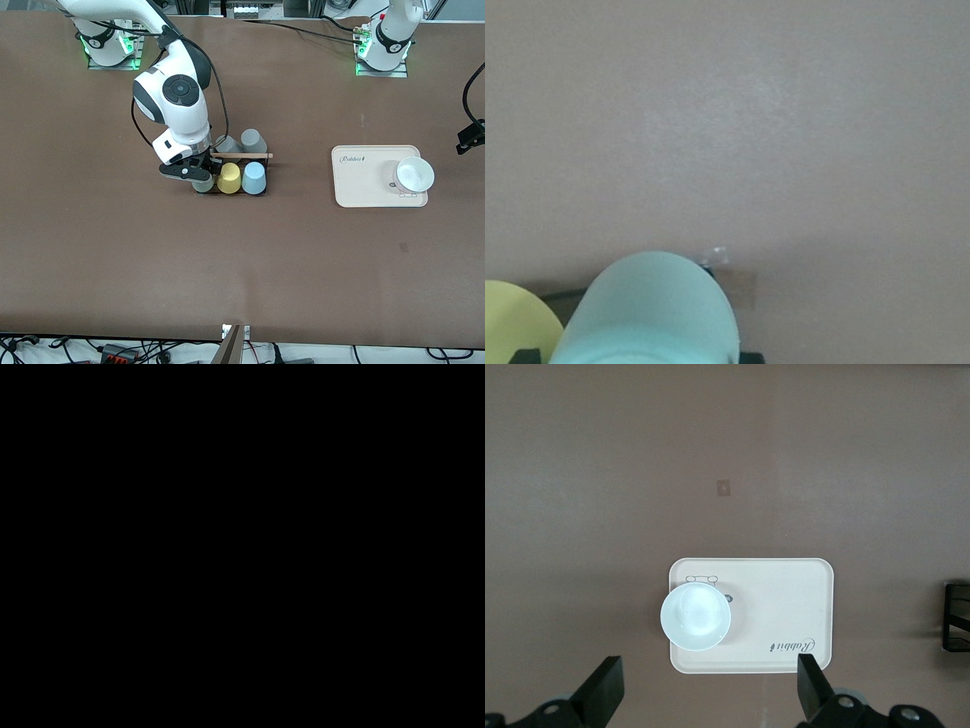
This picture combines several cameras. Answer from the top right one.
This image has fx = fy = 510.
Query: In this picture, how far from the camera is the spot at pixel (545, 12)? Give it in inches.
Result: 12.0 inches, roughly.
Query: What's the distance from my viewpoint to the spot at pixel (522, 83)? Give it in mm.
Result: It's 302 millimetres away.
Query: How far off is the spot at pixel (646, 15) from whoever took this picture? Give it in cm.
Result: About 31.1 centimetres.
